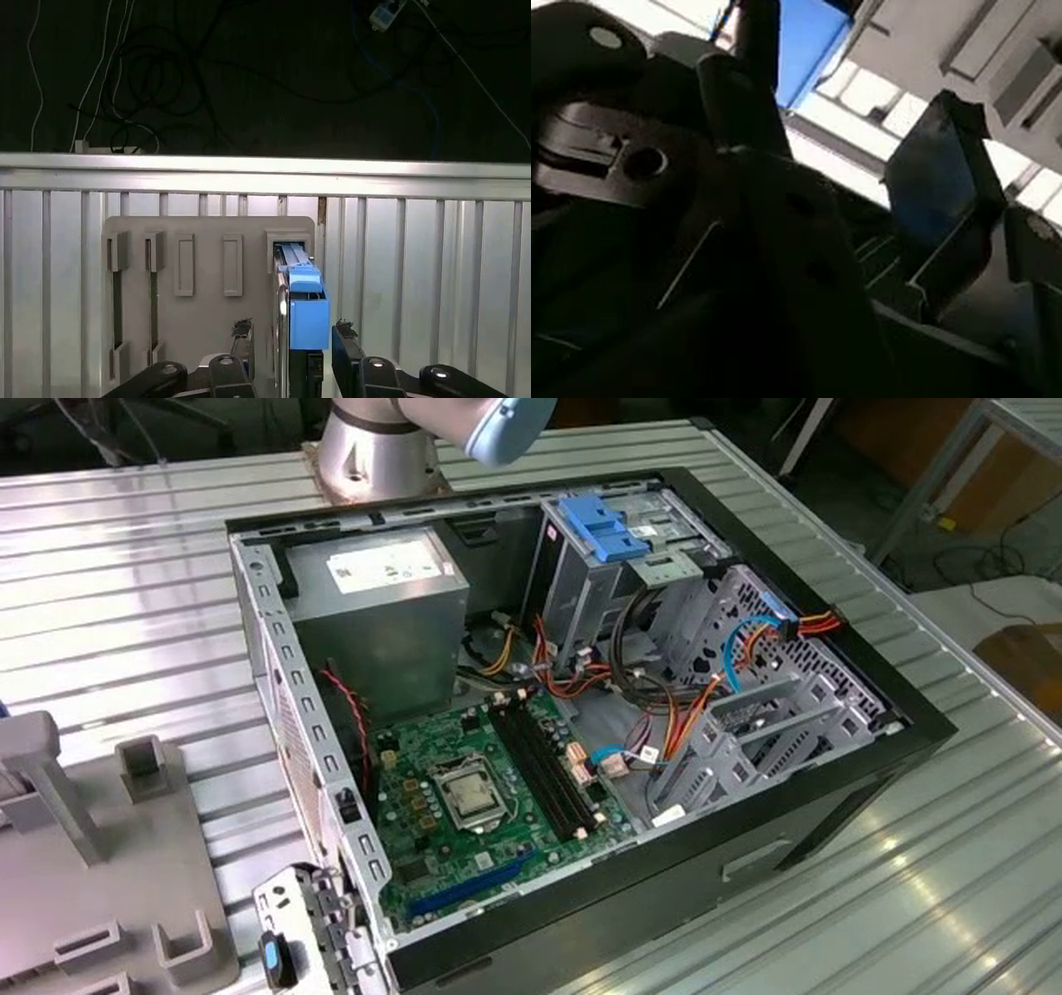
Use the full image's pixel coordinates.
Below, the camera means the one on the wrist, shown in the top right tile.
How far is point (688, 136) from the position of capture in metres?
0.10

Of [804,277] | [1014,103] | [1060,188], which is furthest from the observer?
[1060,188]

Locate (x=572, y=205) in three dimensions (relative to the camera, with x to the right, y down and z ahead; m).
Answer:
(-0.030, 0.001, 0.103)

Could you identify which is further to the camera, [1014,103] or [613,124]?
[1014,103]

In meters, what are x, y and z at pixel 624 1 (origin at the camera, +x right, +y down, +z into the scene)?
(-0.074, -0.085, 0.321)

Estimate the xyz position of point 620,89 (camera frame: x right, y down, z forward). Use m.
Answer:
(-0.024, -0.015, 0.104)

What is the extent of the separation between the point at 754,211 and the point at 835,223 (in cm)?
1.0

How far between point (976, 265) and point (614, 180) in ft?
0.18

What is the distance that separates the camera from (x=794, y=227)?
8.7 cm

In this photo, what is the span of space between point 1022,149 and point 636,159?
0.28m

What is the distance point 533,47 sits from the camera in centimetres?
9.6

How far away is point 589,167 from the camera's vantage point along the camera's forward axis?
0.10 m

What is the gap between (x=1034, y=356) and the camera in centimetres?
9.0

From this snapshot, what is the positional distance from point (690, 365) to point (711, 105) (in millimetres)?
43

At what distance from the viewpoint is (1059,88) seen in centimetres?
31.4

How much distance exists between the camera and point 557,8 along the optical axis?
0.343ft

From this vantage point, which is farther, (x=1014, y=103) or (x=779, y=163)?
(x=1014, y=103)

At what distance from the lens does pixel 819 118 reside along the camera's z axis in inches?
13.91

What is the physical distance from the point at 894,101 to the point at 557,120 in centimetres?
26.3

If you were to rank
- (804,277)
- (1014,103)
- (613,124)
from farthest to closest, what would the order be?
(1014,103) > (613,124) > (804,277)

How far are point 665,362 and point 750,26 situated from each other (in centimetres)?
7.4

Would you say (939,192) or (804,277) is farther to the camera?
(939,192)

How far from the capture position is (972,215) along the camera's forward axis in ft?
0.40
